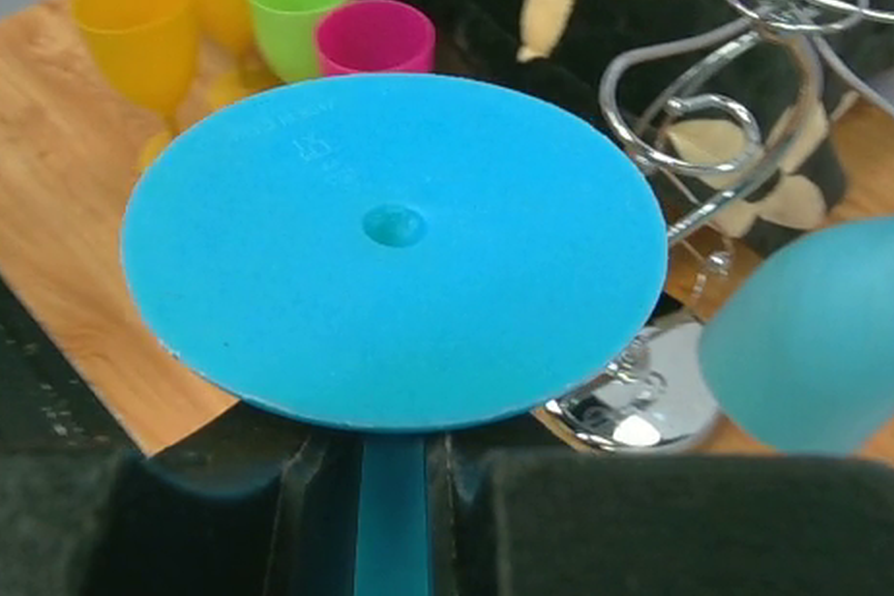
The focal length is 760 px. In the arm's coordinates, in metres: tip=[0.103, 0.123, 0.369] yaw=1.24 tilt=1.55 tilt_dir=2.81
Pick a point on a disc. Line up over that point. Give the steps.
Disc: pixel (382, 252)
Where the gripper would land: (397, 322)
Offset right in the image ≈ 0.000 m
Offset up in the image ≈ -0.018 m, after correcting for the viewing angle (in raw pixels, the point is above the landing spot)
Image right, in the arm's axes = (cos(yaw), sin(yaw)) = (cos(1.24), sin(1.24)) = (0.325, 0.946)
Image up, in the arm's axes = (-sin(yaw), cos(yaw)) = (-0.946, 0.325)
Move = offset right * image right + offset up * image up = 0.000 * (0.325, 0.946) + (-0.018) * (-0.946, 0.325) = (0.017, -0.006) m
Target = tip + move = (0.103, 0.123) + (0.017, -0.006) = (0.120, 0.117) m
Distance to move = sqrt(0.017^2 + (-0.006)^2) = 0.018 m
Lined up to begin with (within 0.02 m)? 0.018 < 0.02, so yes
